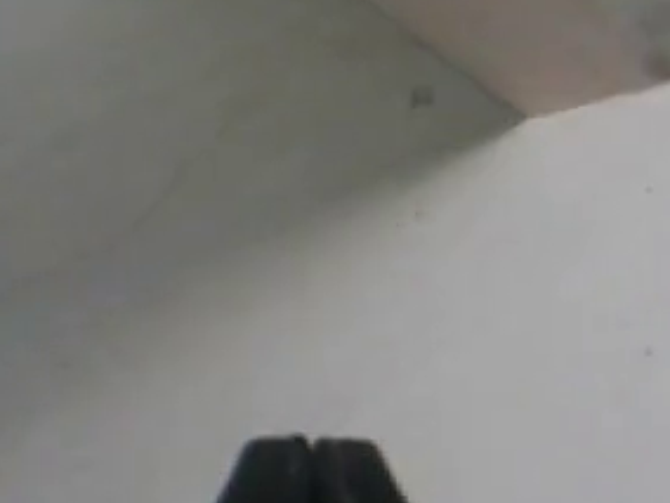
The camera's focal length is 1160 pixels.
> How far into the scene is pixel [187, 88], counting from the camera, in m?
I'd say 0.194 metres.
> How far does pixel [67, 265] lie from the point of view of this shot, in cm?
It's roughly 18.9 centimetres from the lens.
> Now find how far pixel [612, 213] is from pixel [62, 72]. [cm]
Just about 10.1 centimetres.
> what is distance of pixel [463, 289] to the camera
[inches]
8.1 inches or so.
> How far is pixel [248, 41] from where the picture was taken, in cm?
I'd say 19.6 centimetres.
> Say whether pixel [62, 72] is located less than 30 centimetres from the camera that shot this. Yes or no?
Yes
